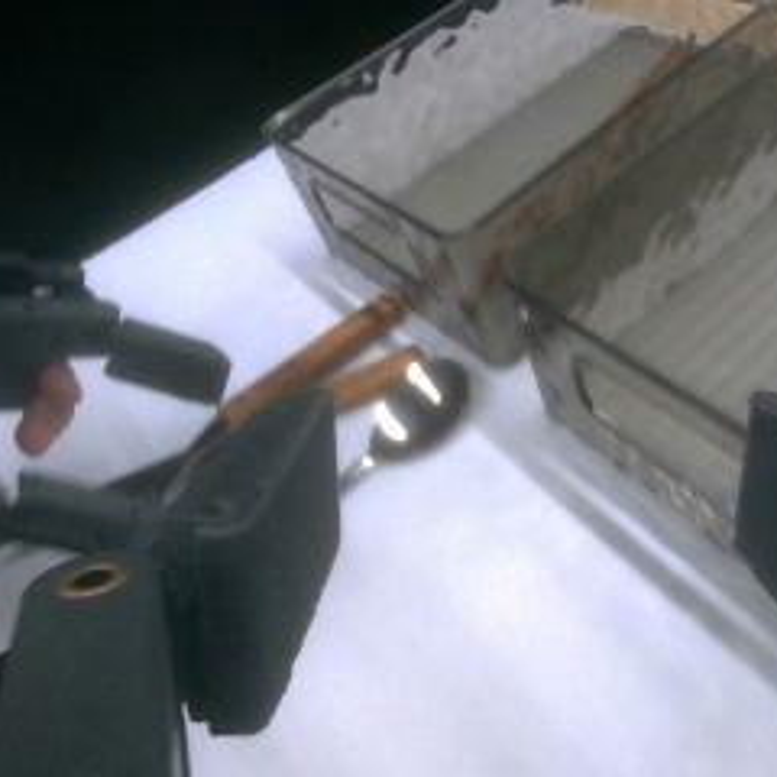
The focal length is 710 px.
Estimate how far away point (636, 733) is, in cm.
20.7
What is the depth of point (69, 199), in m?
0.511
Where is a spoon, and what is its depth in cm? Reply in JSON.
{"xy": [422, 409], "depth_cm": 30.0}
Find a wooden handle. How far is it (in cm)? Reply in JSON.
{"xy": [357, 331], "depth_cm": 32.8}
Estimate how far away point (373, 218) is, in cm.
29.0
